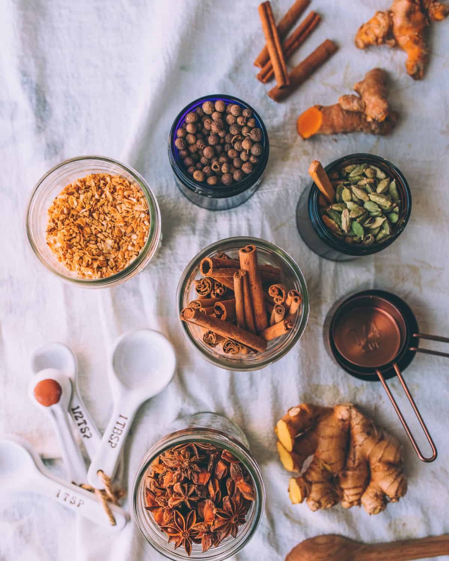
1. What does the white measuring spoon at column 131, row 391 measure lengthwise (centimeters)? Return JSON.
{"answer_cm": 11.3}
2. Measured side to side, is the clear glass jar at column 57, row 186 larger than 5 centimeters? Return JSON.
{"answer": true}
3. 5 centimeters wide hole, the glass jar of allspice berry at column 217, row 151 pass or not
Return JSON.
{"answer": false}
4. What's the grasp width for the fresh ginger root at column 339, row 458 (centimeters)? Return JSON.
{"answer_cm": 7.3}
5. Wider than 9 centimeters? I mean the glass jar of cardamom pod at column 341, row 241. Return JSON.
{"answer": false}
